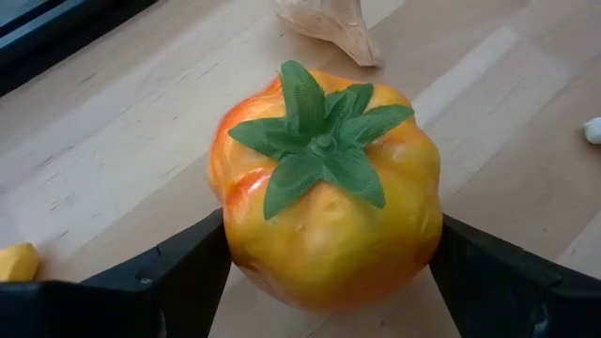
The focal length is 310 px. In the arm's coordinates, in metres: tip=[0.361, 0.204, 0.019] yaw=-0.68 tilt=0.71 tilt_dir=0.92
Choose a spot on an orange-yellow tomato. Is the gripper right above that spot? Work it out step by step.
Orange-yellow tomato: pixel (339, 250)
Where the gripper would land: (331, 225)
Error right in the picture ≈ -0.001 m
Error up in the picture ≈ -0.012 m
Picture right, in the arm's axes = (cos(yaw), sin(yaw)) = (cos(-0.68), sin(-0.68)) = (0.778, -0.629)
Picture up, in the arm's axes = (-sin(yaw), cos(yaw)) = (0.629, 0.778)
Move = error right × picture right + error up × picture up = -0.001 × (0.778, -0.629) + (-0.012) × (0.629, 0.778) = (-0.008, -0.009) m
Goal = tip + move = (0.361, 0.204) + (-0.008, -0.009) = (0.353, 0.195) m
Distance to move = √((-0.008)² + (-0.009)²) = 0.012 m
Lined up (within 0.02 m)? 0.012 < 0.02, so yes
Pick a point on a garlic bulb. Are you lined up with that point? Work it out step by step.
Garlic bulb: pixel (324, 19)
Where the gripper would land: (331, 225)
Error right in the picture ≈ 0.000 m
Error up in the picture ≈ 0.094 m
Picture right, in the arm's axes = (cos(yaw), sin(yaw)) = (cos(-0.68), sin(-0.68)) = (0.778, -0.629)
Picture up, in the arm's axes = (-sin(yaw), cos(yaw)) = (0.629, 0.778)
Move = error right × picture right + error up × picture up = 0.000 × (0.778, -0.629) + 0.094 × (0.629, 0.778) = (0.059, 0.073) m
Goal = tip + move = (0.361, 0.204) + (0.059, 0.073) = (0.420, 0.277) m
Distance to move = √(0.059² + 0.073²) = 0.094 m
Lined up (within 0.02 m)? 0.094 ≥ 0.02, so no
